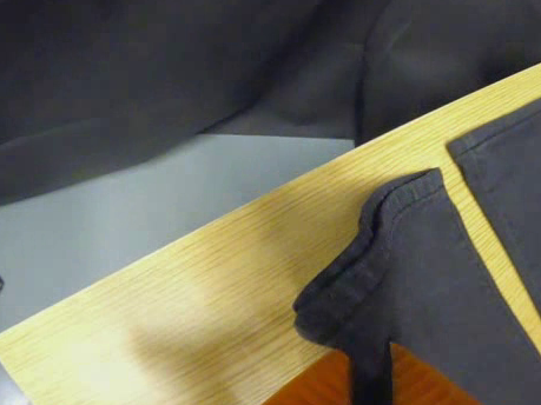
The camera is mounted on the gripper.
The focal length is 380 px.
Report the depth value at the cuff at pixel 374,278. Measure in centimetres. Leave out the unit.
19.4

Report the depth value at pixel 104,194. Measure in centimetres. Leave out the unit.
87.4

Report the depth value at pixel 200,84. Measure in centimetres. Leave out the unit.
68.5

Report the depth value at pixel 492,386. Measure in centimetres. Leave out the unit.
18.6

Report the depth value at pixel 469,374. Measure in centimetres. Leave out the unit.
18.6

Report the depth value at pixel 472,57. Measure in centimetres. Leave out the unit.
58.8

